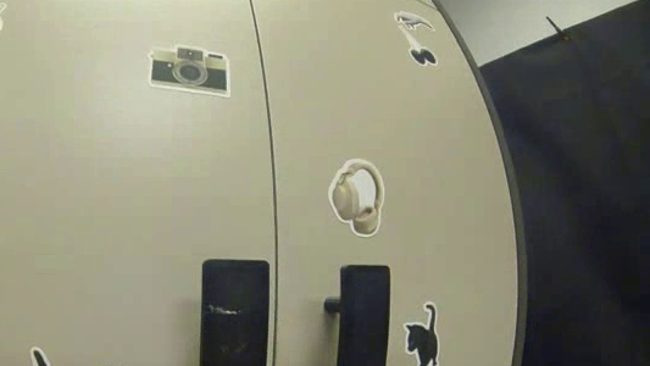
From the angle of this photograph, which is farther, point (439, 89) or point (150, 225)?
point (439, 89)

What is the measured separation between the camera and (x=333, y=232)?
0.781 ft

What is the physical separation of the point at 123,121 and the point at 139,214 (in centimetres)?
6.1

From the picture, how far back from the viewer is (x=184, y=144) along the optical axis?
205mm

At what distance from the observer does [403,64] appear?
34.9 centimetres

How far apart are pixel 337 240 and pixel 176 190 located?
0.336ft

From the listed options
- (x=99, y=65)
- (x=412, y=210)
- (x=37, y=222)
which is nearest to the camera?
(x=37, y=222)

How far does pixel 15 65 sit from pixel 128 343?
7.68 inches

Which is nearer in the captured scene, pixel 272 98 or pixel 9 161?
pixel 9 161

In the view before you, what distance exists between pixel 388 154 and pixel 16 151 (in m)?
0.242

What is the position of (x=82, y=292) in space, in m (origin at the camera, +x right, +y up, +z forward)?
(-0.112, -0.058, 0.150)

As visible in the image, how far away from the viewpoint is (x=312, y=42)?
0.960 feet

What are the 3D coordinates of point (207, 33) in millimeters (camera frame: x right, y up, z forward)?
(-69, 119, 245)

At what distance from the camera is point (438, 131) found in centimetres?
34.0

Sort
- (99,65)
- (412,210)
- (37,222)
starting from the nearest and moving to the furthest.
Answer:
(37,222) → (99,65) → (412,210)

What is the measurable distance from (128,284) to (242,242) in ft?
0.215

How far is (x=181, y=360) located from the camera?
16.6cm

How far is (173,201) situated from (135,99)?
2.87 inches

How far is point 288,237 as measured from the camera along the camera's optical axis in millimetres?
219

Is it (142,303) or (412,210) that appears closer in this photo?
(142,303)

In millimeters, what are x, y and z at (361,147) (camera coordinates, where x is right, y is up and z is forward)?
(27, 28, 275)

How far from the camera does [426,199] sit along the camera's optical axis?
0.297 meters

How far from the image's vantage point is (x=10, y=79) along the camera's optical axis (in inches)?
6.43
